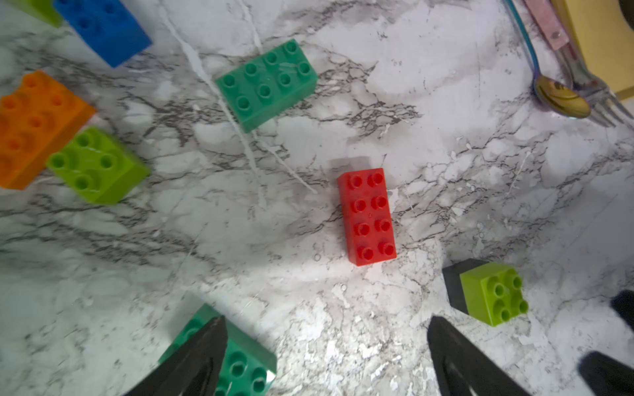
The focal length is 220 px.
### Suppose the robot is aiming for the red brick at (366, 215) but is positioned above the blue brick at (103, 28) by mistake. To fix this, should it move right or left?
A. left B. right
B

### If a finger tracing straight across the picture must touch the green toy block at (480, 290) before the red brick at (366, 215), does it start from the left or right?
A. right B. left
A

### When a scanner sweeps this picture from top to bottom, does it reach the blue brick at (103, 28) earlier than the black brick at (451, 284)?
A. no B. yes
B

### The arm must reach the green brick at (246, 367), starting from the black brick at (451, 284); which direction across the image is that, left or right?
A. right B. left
B

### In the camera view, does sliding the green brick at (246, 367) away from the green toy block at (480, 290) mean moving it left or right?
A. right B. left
B

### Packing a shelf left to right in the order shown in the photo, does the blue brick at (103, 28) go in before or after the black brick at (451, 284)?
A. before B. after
A

